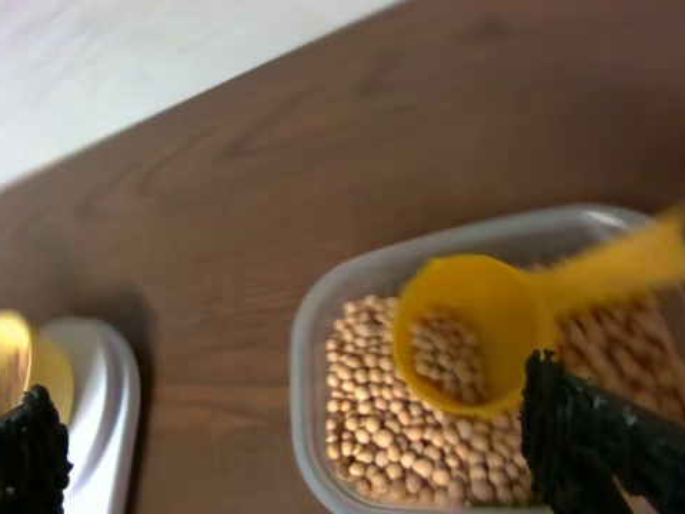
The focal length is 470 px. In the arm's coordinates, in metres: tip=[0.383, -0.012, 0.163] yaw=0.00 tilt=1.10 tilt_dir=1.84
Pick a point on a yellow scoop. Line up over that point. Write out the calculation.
Yellow scoop: at (510, 300)
Going straight down, the gripper lands at: (412, 495)
Gap right in the image ≈ 0.053 m
Gap up in the image ≈ 0.068 m
Image right, in the arm's axes = (cos(yaw), sin(yaw)) = (cos(0.00), sin(0.00)) = (1.000, 0.000)
Image up, in the arm's axes = (-sin(yaw), cos(yaw)) = (0.000, 1.000)
Move = gap right · image right + gap up · image up = 0.053 · (1.000, 0.000) + 0.068 · (0.000, 1.000) = (0.053, 0.068) m
New position = tip + move = (0.383, -0.012) + (0.053, 0.068) = (0.436, 0.056) m
Length of the move = √(0.053² + 0.068²) = 0.086 m
Lined up before the move (within 0.02 m)? 0.086 ≥ 0.02, so no
